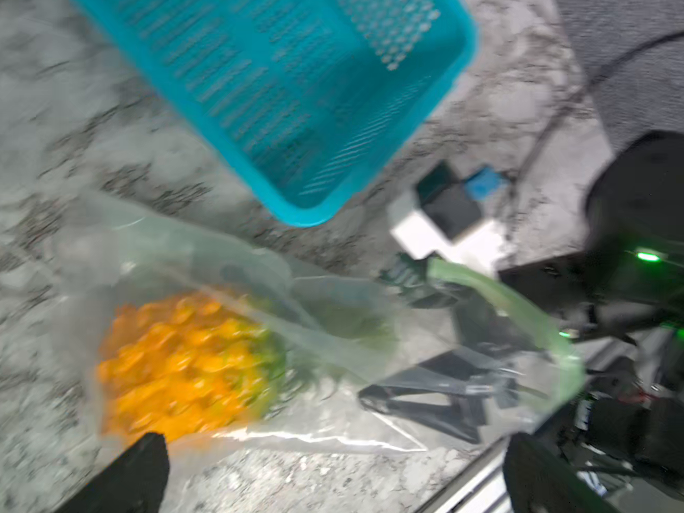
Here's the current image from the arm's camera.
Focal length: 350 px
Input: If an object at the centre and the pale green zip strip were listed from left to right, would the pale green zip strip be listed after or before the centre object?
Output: after
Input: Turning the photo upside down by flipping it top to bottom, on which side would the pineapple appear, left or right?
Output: left
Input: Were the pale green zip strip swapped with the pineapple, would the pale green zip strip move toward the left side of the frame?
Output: yes
